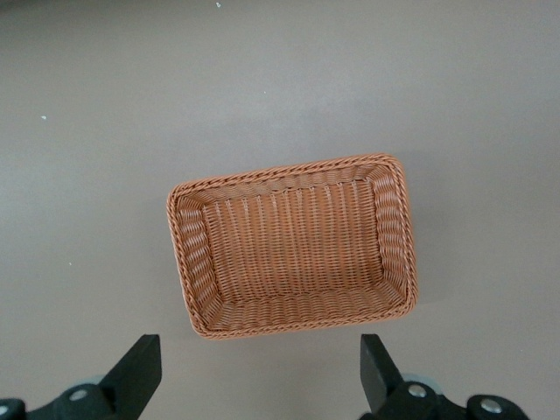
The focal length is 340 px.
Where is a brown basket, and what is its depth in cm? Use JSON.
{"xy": [298, 247], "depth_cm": 54.7}
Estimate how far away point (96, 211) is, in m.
0.558
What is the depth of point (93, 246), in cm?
56.7
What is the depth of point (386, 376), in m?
0.115
